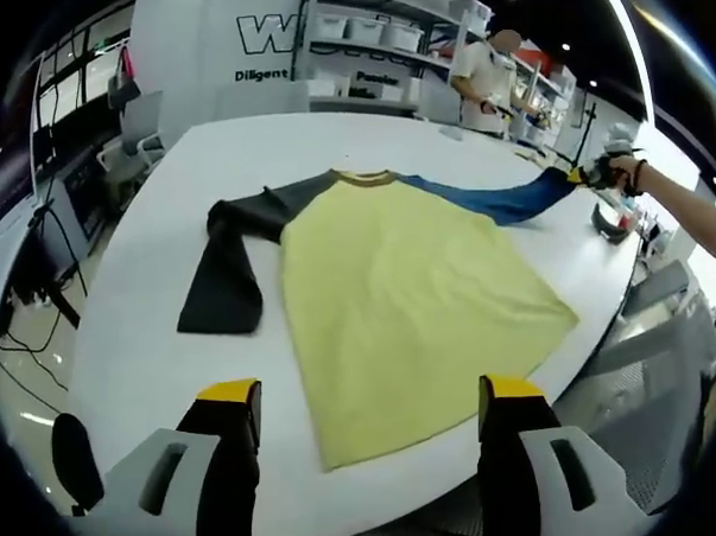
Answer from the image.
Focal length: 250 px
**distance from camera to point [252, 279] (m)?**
0.244 m

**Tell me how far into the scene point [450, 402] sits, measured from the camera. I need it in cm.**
18.4 cm

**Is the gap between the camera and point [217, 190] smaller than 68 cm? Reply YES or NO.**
YES

